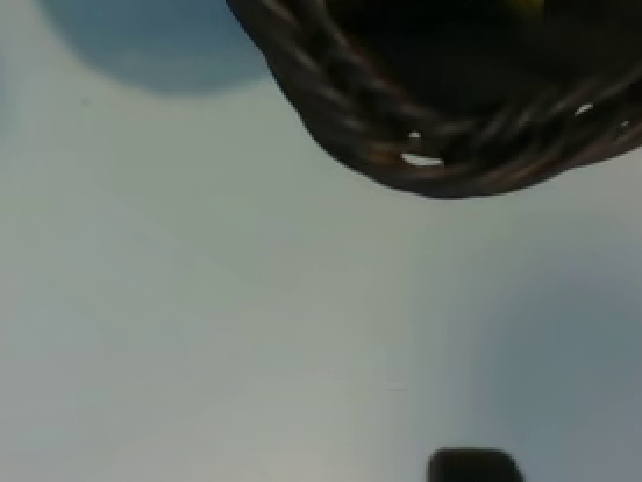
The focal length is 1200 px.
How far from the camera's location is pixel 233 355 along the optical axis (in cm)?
31.4

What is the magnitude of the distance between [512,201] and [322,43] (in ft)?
0.392

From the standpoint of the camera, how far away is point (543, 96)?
0.238 meters

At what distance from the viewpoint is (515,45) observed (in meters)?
0.272

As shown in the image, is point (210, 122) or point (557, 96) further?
point (210, 122)

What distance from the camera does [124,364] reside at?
0.306m

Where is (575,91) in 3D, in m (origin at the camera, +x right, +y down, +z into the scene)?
(0.050, -0.029, 0.237)

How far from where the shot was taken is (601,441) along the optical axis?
1.112ft

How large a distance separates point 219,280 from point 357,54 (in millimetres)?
98

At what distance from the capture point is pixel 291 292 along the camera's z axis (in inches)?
12.53

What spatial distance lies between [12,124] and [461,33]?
4.51 inches

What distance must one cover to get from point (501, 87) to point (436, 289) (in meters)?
0.094

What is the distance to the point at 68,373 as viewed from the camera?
303 mm

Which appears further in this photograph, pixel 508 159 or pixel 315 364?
pixel 315 364

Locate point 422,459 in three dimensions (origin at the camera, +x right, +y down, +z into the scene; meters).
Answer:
(0.026, 0.057, 0.325)

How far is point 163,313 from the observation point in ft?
1.015

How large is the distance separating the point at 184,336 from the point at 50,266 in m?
0.039

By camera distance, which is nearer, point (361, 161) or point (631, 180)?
point (361, 161)

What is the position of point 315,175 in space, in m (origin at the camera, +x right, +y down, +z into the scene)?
(-0.002, -0.017, 0.321)

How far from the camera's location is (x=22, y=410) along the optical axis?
11.79 inches

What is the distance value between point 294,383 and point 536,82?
11.2cm
